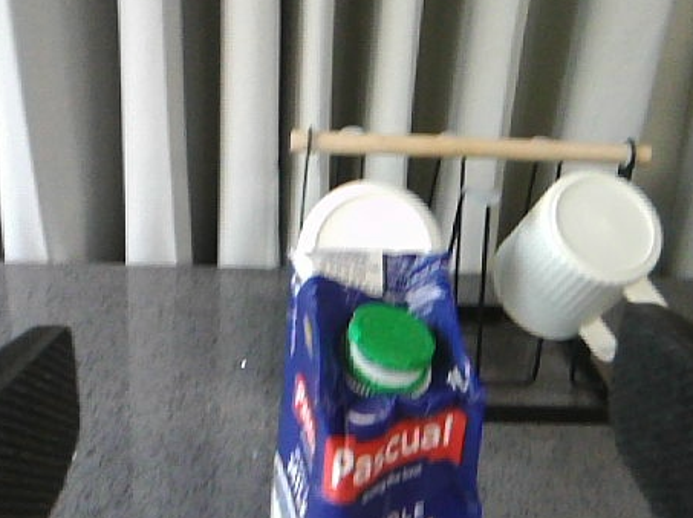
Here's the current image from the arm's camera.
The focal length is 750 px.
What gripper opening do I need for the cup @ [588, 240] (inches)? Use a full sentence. The estimated width of the cup @ [588, 240] is 2.9 inches.
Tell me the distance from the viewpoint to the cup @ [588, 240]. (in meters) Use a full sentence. In this image, the depth of the cup @ [588, 240] is roughly 0.451 meters.
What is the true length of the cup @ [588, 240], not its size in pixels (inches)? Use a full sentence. The estimated length of the cup @ [588, 240] is 4.7 inches.
